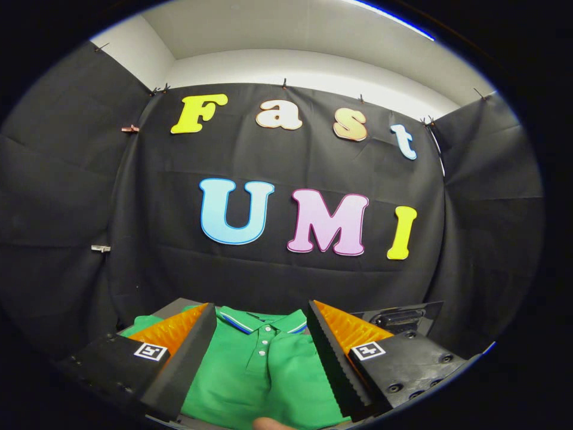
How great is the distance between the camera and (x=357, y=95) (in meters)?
0.977

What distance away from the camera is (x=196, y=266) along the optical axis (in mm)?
746

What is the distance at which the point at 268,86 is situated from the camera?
35.07 inches

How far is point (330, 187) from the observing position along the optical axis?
0.853 m

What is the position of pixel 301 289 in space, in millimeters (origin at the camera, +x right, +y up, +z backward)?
(72, -374, -790)

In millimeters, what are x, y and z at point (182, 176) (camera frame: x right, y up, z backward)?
(-471, 207, -776)

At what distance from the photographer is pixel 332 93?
0.936 metres

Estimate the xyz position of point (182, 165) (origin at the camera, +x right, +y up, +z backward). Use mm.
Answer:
(-483, 274, -781)

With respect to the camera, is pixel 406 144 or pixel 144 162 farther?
pixel 406 144

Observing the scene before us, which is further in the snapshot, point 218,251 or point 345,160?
point 345,160

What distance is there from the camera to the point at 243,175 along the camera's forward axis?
81.2cm

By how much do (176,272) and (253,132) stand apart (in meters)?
0.844

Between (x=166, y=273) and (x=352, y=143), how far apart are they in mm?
1178

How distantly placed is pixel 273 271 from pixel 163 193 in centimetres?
64.9

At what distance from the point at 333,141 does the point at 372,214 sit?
0.448m

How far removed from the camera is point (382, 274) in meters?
0.837

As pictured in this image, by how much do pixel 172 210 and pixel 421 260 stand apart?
134.7 cm

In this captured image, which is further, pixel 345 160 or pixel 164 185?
pixel 345 160

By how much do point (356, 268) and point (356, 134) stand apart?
784 millimetres

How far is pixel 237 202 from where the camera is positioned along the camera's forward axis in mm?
796

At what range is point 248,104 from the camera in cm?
85.9
